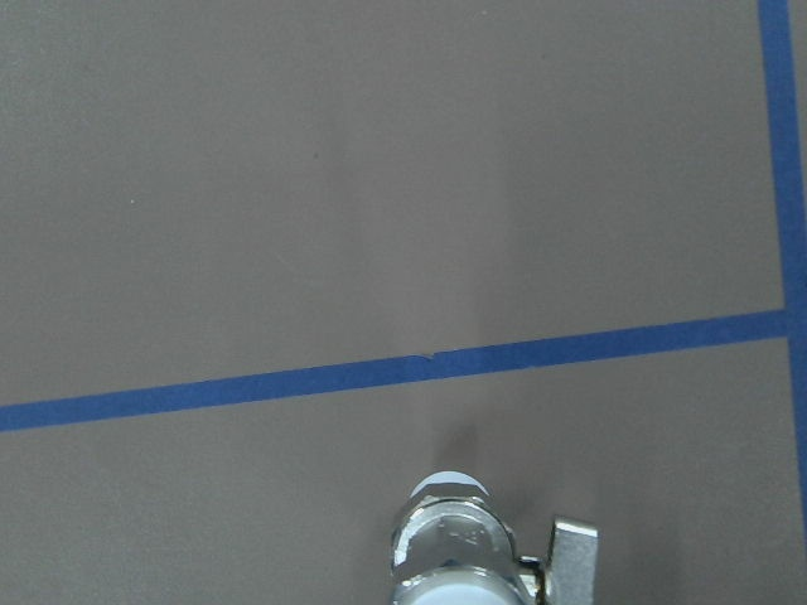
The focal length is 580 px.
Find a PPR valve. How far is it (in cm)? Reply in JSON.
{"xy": [455, 557], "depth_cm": 15.4}
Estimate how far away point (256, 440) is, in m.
0.23
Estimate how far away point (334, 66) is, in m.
0.21
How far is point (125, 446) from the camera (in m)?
0.23
